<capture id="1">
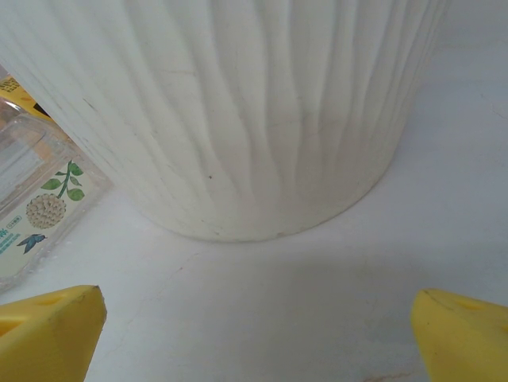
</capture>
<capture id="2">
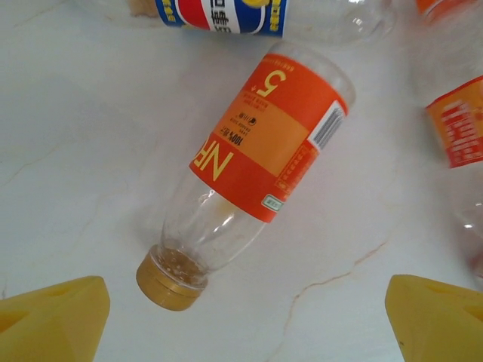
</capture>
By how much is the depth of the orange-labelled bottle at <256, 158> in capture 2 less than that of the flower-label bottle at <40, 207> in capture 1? 3.8 cm.
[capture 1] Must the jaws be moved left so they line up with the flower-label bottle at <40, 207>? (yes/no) Yes.
